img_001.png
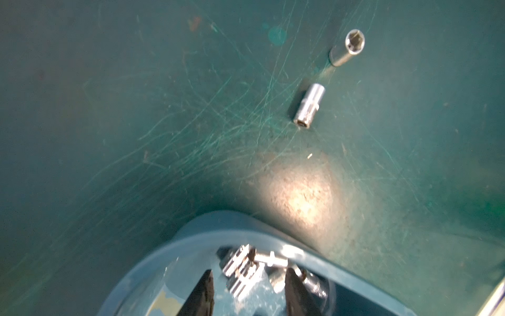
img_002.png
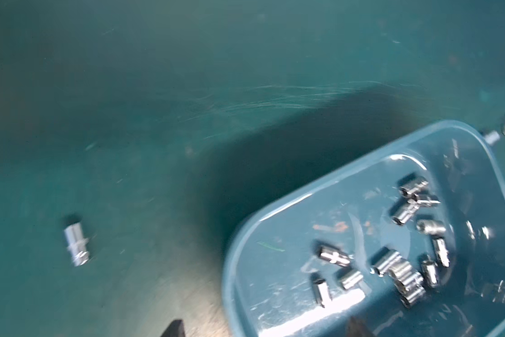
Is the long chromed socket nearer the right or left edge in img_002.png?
left
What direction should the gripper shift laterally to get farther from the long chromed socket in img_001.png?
left
